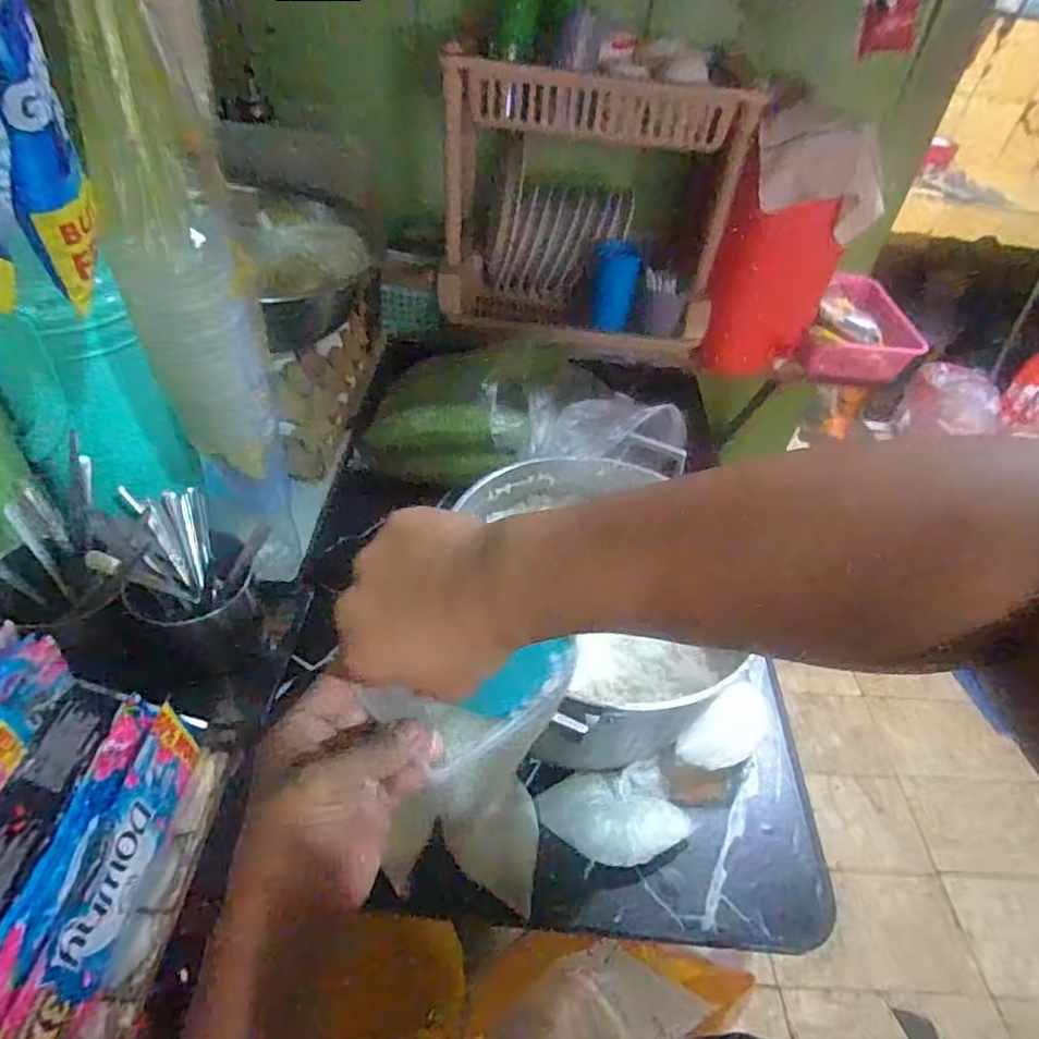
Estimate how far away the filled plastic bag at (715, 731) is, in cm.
65.0
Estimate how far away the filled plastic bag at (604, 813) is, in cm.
57.5
